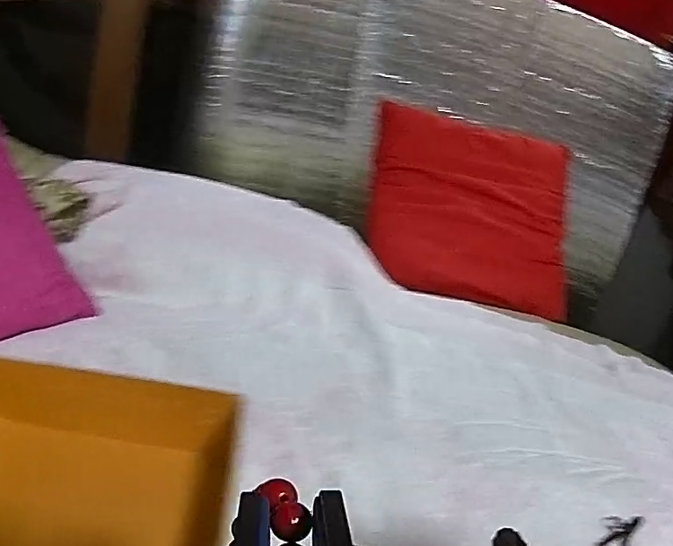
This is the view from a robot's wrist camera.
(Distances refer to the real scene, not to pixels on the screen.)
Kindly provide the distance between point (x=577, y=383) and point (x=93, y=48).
About 92.3 cm
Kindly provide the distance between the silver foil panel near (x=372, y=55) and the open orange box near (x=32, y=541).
About 101.6 cm
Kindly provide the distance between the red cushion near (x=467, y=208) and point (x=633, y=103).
About 47.6 cm
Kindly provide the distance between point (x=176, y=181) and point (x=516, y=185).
About 62.6 cm
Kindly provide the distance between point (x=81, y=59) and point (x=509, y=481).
About 92.9 cm
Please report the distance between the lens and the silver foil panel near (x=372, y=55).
About 104.6 cm
